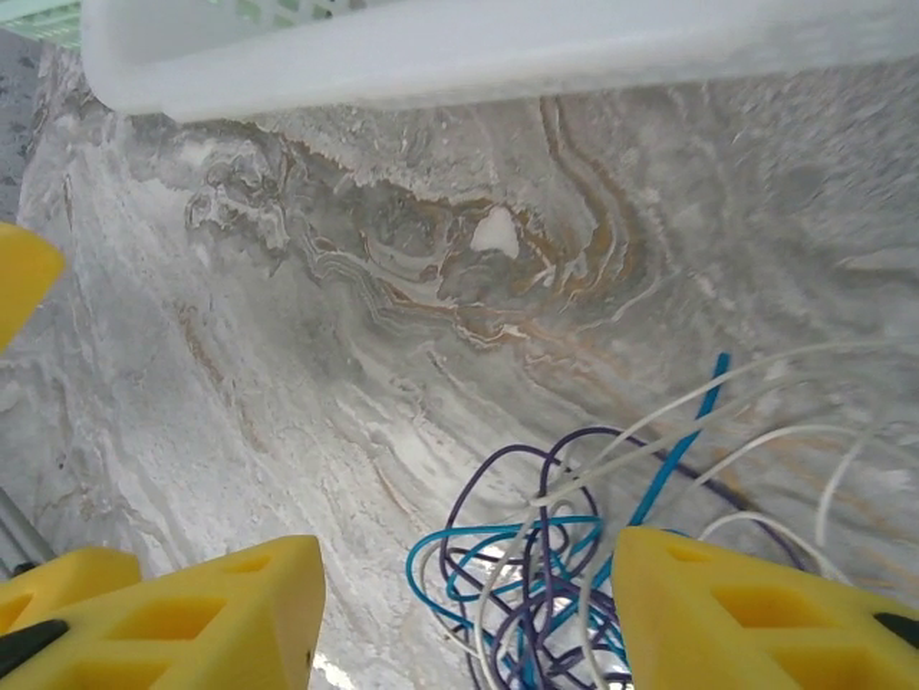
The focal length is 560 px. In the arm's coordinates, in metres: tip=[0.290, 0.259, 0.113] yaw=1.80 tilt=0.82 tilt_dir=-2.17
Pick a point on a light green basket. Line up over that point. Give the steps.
Light green basket: at (59, 28)
Where the gripper would land: (651, 492)
Offset right in the image ≈ -0.286 m
Offset up in the image ≈ 0.241 m
Image right, in the arm's axes = (cos(yaw), sin(yaw)) = (cos(1.80), sin(1.80)) = (-0.227, 0.974)
Image up, in the arm's axes = (-sin(yaw), cos(yaw)) = (-0.974, -0.227)
Move = offset right × image right + offset up × image up = -0.286 × (-0.227, 0.974) + 0.241 × (-0.974, -0.227) = (-0.170, -0.333) m
Target = tip + move = (0.290, 0.259) + (-0.170, -0.333) = (0.120, -0.074) m
Distance to move = √((-0.170)² + (-0.333)²) = 0.374 m
Lined up before moving (within 0.02 m)? 0.374 ≥ 0.02, so no
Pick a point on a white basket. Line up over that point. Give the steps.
White basket: at (187, 61)
Where the gripper would land: (651, 492)
Offset right in the image ≈ -0.072 m
Offset up in the image ≈ 0.112 m
Image right, in the arm's axes = (cos(yaw), sin(yaw)) = (cos(1.80), sin(1.80)) = (-0.227, 0.974)
Image up, in the arm's axes = (-sin(yaw), cos(yaw)) = (-0.974, -0.227)
Move = offset right × image right + offset up × image up = -0.072 × (-0.227, 0.974) + 0.112 × (-0.974, -0.227) = (-0.093, -0.096) m
Target = tip + move = (0.290, 0.259) + (-0.093, -0.096) = (0.197, 0.163) m
Distance to move = √((-0.093)² + (-0.096)²) = 0.134 m
Lined up before moving (within 0.02 m)? 0.134 ≥ 0.02, so no
